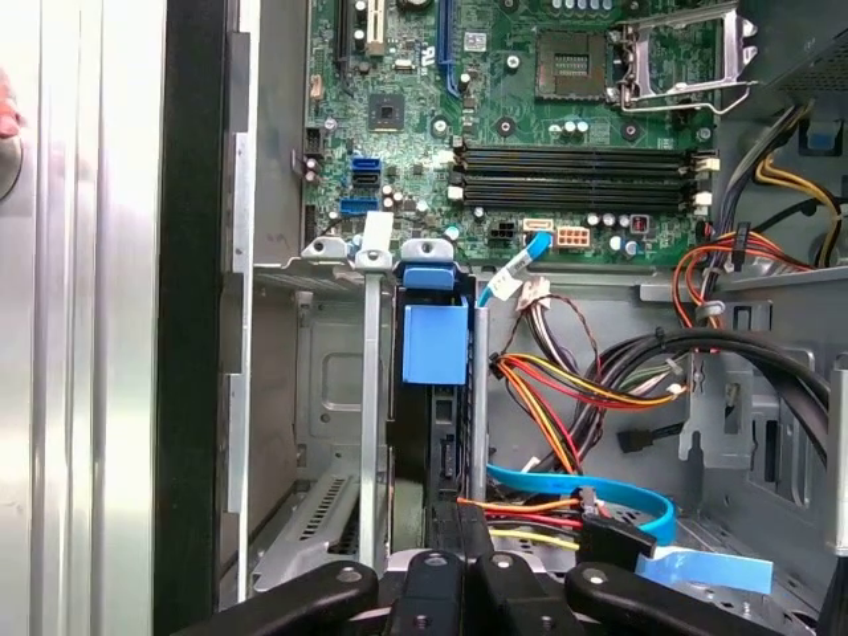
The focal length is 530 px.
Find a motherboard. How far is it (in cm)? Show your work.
Pixel: (469, 118)
Edges: (305, 133), (712, 133)
Apparent span = 712 - 305 = 407 px
Real span ≈ 24.0 cm
Depth = focal length * real span / apparent span = 530 * 24.0 / 407 = 31.3 cm
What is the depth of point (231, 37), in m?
0.161
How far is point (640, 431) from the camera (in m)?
0.322
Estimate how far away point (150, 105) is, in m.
0.333
